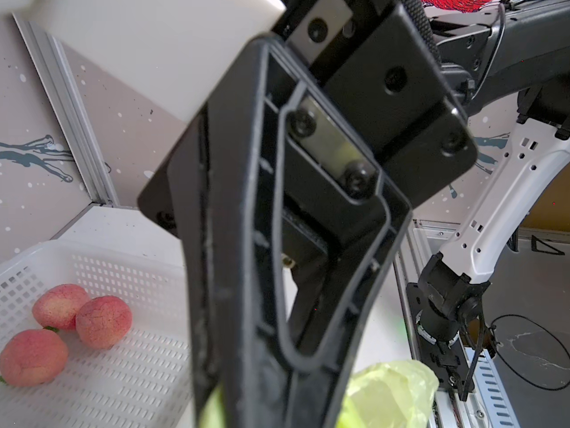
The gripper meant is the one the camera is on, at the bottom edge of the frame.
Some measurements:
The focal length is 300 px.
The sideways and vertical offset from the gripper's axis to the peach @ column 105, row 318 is 12 inches to the left and 8 inches down.
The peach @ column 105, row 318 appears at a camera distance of 16 inches.
